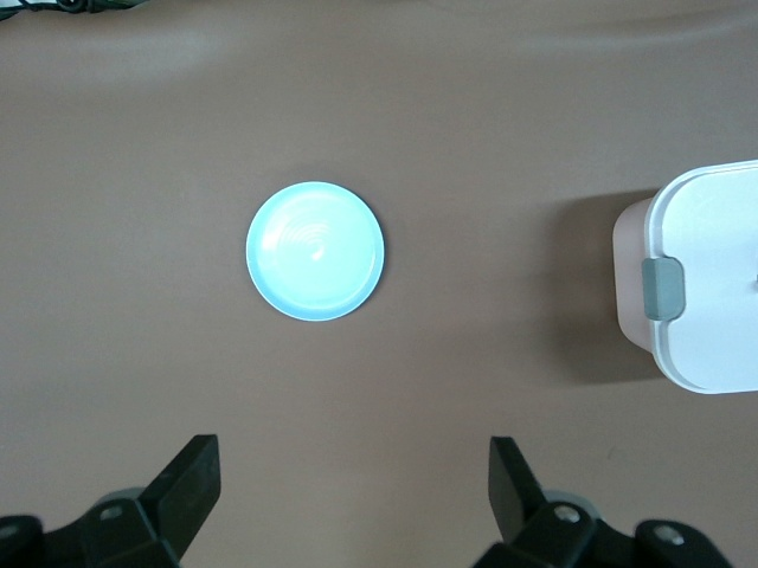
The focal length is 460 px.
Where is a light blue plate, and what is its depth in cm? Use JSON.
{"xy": [314, 237], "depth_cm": 62.1}
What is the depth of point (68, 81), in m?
0.621
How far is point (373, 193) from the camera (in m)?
0.621
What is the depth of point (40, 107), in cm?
62.5
